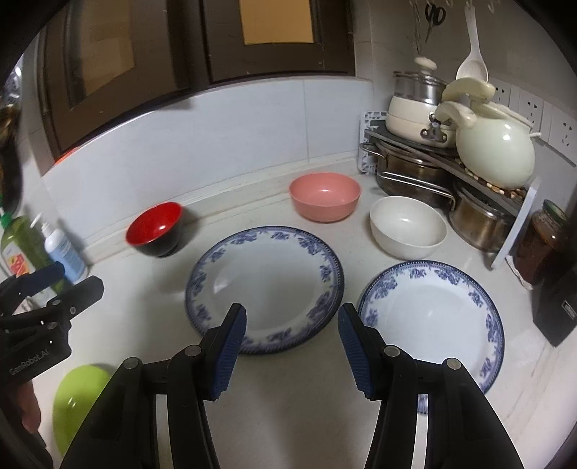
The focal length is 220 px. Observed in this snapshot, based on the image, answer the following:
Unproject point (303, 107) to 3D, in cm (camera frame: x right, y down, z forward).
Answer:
(2.3, -28.7, 38.7)

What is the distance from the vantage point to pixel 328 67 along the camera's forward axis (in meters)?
0.39

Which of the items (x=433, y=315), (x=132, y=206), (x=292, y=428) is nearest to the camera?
(x=292, y=428)

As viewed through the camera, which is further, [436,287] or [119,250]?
[119,250]

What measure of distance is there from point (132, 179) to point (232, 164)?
0.673 feet

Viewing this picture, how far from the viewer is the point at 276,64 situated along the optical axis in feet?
1.17

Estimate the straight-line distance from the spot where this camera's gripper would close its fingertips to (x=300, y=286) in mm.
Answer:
166

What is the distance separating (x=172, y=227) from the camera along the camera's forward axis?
32.0 centimetres

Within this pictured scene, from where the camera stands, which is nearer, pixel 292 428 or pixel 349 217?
pixel 292 428

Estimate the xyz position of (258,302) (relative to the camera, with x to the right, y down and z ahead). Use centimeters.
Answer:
(-4.3, 7.1, 28.1)

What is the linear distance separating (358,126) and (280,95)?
0.692 ft

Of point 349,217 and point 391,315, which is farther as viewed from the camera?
point 349,217

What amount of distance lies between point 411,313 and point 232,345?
0.24 metres

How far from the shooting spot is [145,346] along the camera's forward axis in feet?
0.77

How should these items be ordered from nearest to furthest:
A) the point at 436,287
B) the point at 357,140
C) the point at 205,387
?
1. the point at 205,387
2. the point at 436,287
3. the point at 357,140

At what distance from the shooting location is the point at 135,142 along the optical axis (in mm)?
296

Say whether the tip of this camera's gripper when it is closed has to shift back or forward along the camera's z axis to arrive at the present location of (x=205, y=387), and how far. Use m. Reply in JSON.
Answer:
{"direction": "back", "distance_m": 0.069}

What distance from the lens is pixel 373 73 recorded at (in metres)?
0.38

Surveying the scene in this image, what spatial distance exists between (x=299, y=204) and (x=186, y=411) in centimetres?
34.3

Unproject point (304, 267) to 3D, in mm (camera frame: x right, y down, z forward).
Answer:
(18, 28, 318)

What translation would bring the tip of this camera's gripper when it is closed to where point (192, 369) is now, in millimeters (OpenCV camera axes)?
(-36, 5, -66)

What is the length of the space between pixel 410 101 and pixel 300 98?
21.8 cm

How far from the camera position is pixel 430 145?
328 millimetres

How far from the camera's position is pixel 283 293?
11.45 inches

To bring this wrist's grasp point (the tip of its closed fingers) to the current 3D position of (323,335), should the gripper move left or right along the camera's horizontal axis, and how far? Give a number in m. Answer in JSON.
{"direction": "right", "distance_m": 0.035}

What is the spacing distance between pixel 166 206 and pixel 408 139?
1.597 feet

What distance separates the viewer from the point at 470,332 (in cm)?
20.7
